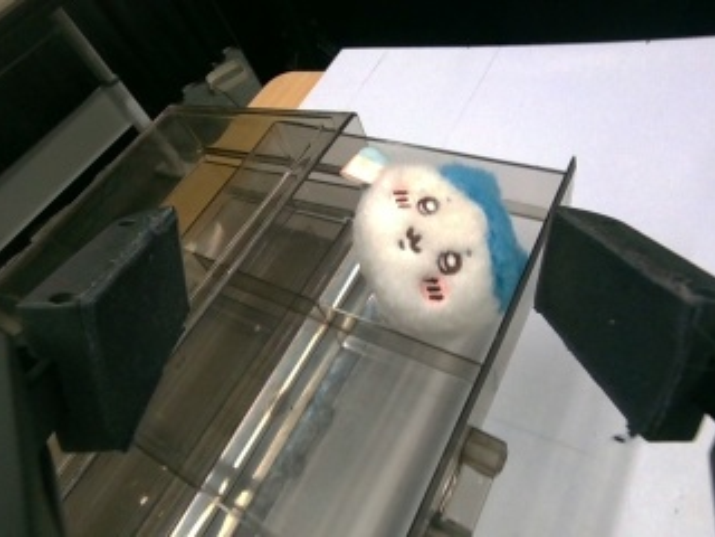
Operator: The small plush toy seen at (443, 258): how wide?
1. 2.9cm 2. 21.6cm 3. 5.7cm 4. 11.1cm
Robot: 3.
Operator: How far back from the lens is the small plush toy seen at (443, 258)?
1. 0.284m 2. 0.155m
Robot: 2.
